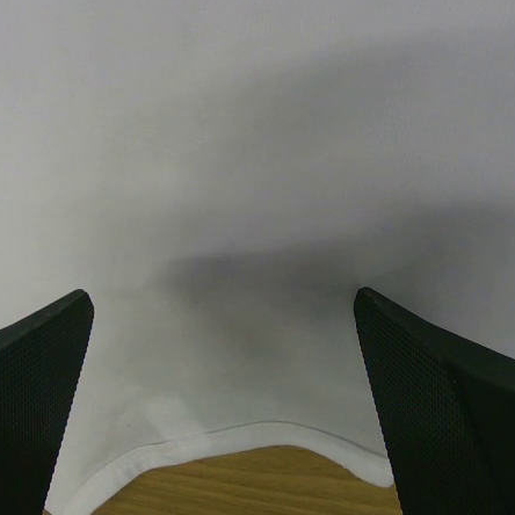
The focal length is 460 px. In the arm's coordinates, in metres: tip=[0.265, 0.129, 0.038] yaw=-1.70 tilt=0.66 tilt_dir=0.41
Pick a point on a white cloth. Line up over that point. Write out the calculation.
White cloth: at (214, 144)
Going straight down, the gripper lands at: (247, 271)
Gap right in the image ≈ -0.012 m
Gap up in the image ≈ 0.047 m
Image right, in the arm's axes = (cos(yaw), sin(yaw)) = (cos(-1.70), sin(-1.70)) = (-0.129, -0.992)
Image up, in the arm's axes = (-sin(yaw), cos(yaw)) = (0.992, -0.129)
Move = gap right × image right + gap up × image up = -0.012 × (-0.129, -0.992) + 0.047 × (0.992, -0.129) = (0.048, 0.006) m
Target = tip + move = (0.265, 0.129) + (0.048, 0.006) = (0.313, 0.135) m
Length of the move = √(0.048² + 0.006²) = 0.048 m
Lined up already (within 0.02 m)? 0.048 ≥ 0.02, so no
